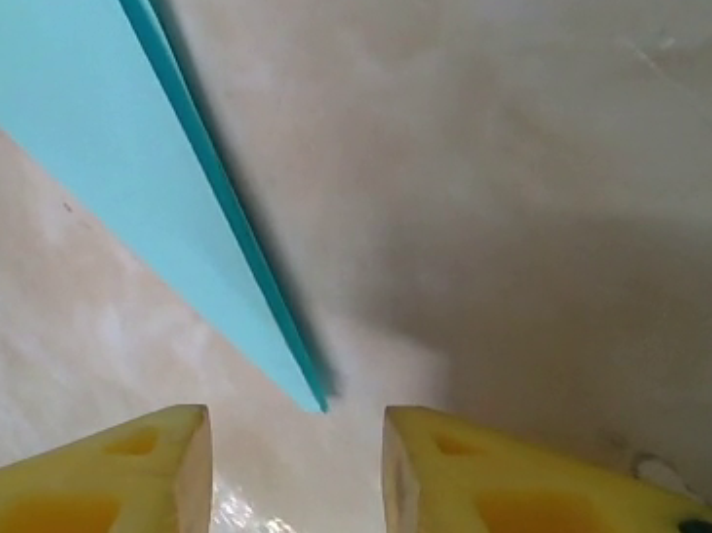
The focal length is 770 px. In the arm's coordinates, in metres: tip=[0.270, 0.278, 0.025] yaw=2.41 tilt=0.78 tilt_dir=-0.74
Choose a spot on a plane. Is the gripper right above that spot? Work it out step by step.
Plane: pixel (69, 98)
Spot straight below the gripper: (378, 381)
Gap right in the picture ≈ -0.067 m
Gap up in the picture ≈ 0.023 m
Picture right, in the arm's axes = (cos(yaw), sin(yaw)) = (cos(2.41), sin(2.41)) = (-0.744, 0.668)
Picture up, in the arm's axes = (-sin(yaw), cos(yaw)) = (-0.668, -0.744)
Move = gap right × picture right + gap up × picture up = -0.067 × (-0.744, 0.668) + 0.023 × (-0.668, -0.744) = (0.034, -0.062) m
Target = tip + move = (0.270, 0.278) + (0.034, -0.062) = (0.304, 0.216) m
Distance to move = √(0.034² + (-0.062)²) = 0.071 m
Lined up (within 0.02 m)? 0.071 ≥ 0.02, so no
